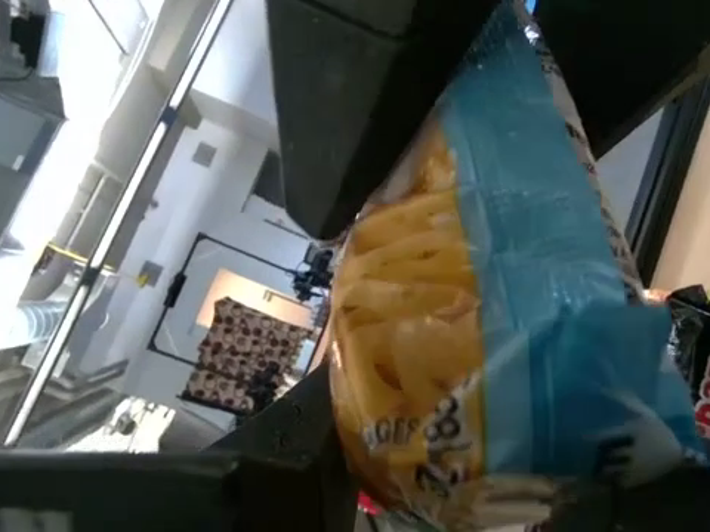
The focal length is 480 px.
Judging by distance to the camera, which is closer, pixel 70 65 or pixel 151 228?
pixel 70 65

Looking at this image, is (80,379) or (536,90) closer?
(536,90)

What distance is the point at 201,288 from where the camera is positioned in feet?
13.605

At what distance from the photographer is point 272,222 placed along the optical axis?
13.722 ft

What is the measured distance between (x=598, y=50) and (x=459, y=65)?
52 millimetres

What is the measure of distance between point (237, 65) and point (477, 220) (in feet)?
14.411

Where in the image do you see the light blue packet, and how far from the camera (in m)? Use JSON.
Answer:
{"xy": [508, 296], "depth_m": 0.055}

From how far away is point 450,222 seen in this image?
2.43 inches

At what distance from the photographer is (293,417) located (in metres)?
0.068

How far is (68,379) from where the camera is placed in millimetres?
4127

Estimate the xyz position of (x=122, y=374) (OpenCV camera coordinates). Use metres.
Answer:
(-1.961, 0.920, 4.184)

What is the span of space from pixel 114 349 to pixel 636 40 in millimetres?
4647

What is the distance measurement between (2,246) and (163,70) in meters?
1.869

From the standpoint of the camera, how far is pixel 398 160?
0.236 feet

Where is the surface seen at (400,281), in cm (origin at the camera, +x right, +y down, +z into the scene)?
(0.6, 0.2, 6.4)

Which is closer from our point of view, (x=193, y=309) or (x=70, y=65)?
(x=70, y=65)

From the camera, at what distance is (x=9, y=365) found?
3676 millimetres

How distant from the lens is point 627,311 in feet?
0.167
